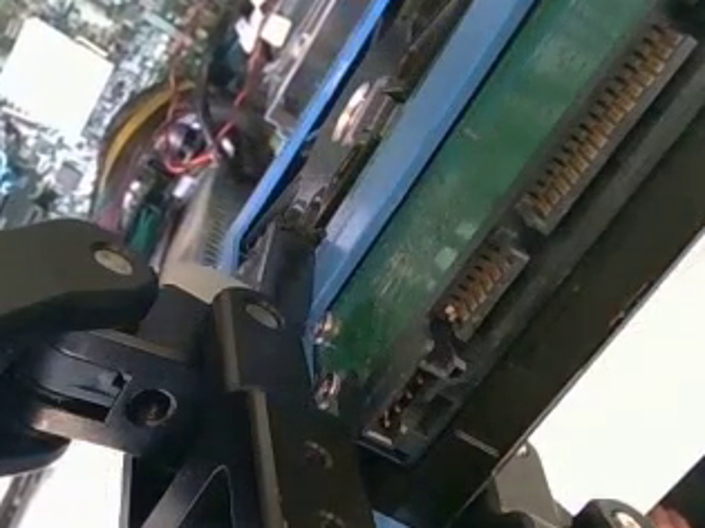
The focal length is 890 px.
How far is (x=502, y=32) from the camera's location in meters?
0.122

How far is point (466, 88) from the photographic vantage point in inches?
4.93

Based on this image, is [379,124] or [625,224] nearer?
[625,224]

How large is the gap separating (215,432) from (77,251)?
0.029m

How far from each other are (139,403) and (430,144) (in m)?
0.054

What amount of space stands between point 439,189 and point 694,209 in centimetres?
3.5

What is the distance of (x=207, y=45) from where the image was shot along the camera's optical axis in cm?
40.5

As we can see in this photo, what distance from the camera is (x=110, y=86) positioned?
1.471 feet

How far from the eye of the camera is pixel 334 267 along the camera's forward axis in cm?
13.7

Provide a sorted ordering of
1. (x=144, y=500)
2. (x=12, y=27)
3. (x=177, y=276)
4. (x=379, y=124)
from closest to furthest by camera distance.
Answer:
1. (x=144, y=500)
2. (x=177, y=276)
3. (x=379, y=124)
4. (x=12, y=27)

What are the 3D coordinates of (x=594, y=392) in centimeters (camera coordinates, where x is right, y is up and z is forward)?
(15.7, -8.4, 57.9)

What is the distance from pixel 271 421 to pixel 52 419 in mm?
29

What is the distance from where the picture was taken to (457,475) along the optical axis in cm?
11.4

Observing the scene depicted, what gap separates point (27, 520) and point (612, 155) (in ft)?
1.121

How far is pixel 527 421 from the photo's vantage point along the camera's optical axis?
11.1 centimetres

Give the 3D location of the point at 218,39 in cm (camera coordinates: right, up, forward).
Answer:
(-6.0, 10.0, 40.2)

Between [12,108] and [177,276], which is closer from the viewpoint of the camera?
[177,276]

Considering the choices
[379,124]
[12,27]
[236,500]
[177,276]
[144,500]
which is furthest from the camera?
[12,27]

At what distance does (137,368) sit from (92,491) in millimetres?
289

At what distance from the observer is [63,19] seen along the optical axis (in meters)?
0.435

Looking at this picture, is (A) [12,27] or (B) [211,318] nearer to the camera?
(B) [211,318]

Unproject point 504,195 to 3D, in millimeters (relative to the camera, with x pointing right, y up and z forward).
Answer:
(18, 8, 109)

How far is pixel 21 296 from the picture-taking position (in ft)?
0.303
